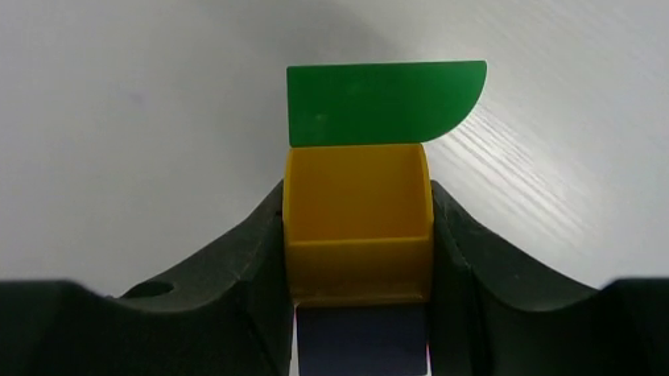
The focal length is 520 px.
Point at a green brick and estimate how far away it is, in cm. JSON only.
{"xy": [384, 106], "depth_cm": 12.3}
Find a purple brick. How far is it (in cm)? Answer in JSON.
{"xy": [360, 355], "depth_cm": 12.4}
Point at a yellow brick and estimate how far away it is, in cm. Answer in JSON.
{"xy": [358, 236], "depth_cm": 11.2}
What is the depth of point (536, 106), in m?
0.26
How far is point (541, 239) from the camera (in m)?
0.26
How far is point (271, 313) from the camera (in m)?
0.10
